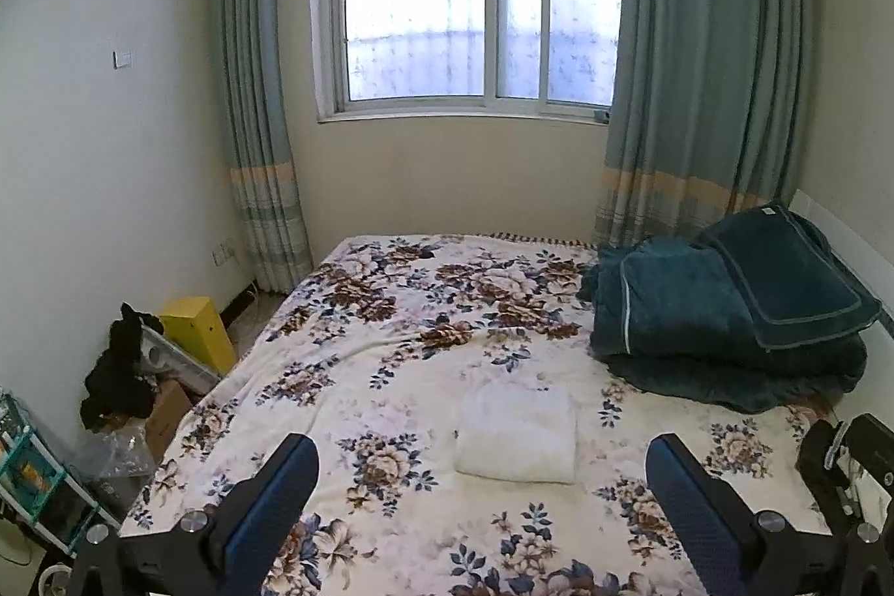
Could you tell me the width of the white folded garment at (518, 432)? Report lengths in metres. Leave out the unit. 0.235
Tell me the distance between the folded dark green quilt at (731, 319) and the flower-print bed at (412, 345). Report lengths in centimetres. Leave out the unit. 76.4
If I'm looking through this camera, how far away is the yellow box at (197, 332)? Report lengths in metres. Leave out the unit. 1.349
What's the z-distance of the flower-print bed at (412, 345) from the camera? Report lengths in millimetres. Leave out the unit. 996
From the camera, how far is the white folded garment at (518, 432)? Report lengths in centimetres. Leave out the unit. 76.2
